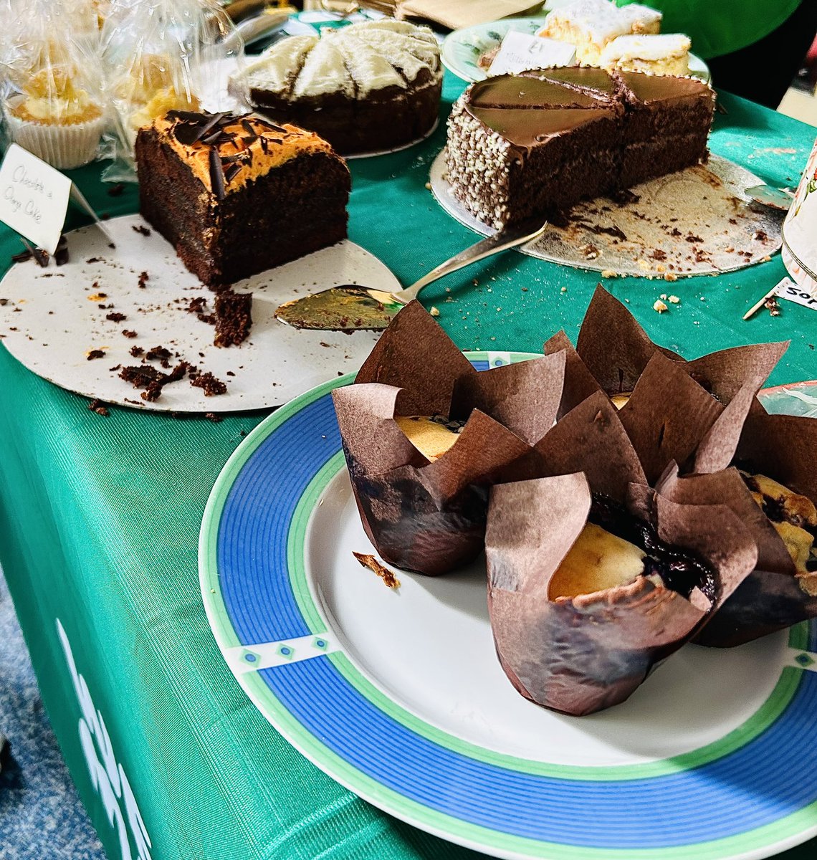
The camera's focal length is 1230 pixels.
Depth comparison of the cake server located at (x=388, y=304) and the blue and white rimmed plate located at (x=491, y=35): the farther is the blue and white rimmed plate.
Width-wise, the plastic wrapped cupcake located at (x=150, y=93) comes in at 6 cm.
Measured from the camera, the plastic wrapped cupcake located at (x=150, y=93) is 93 cm away.
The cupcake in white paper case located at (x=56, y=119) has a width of 8 cm.
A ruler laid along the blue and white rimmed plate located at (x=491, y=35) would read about 25 cm.
